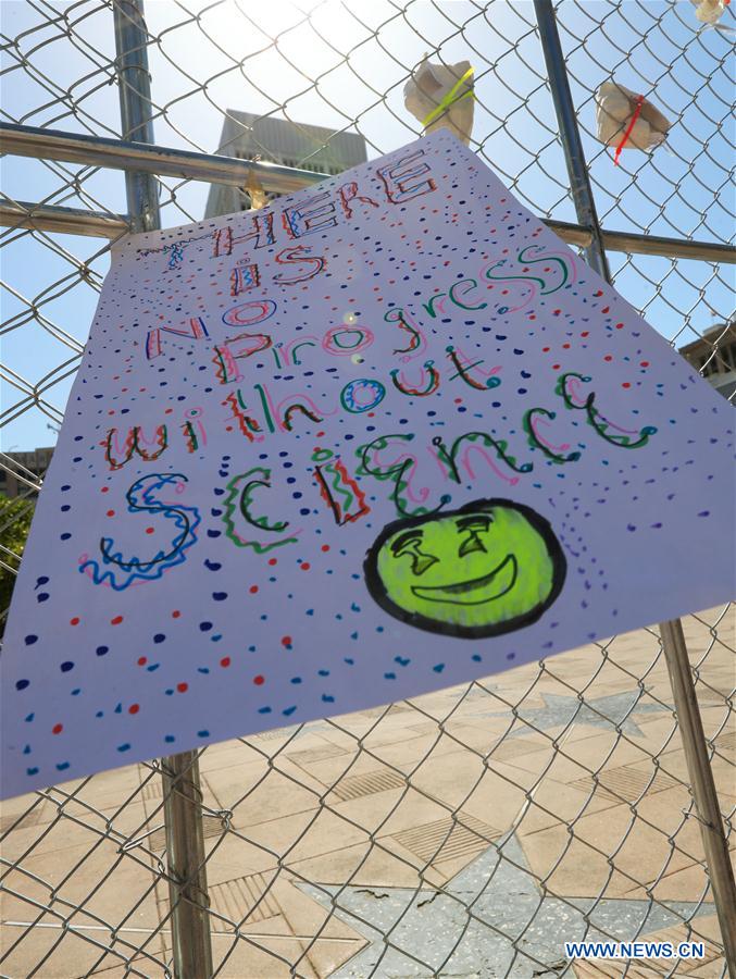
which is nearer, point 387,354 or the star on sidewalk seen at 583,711 point 387,354
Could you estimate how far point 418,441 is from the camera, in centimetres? approximately 118.7 cm
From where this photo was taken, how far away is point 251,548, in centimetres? approximately 109.2 cm
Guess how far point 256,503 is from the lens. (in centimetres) approximately 113.6 cm
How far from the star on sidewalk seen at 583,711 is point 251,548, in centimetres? approximately 394.9 cm
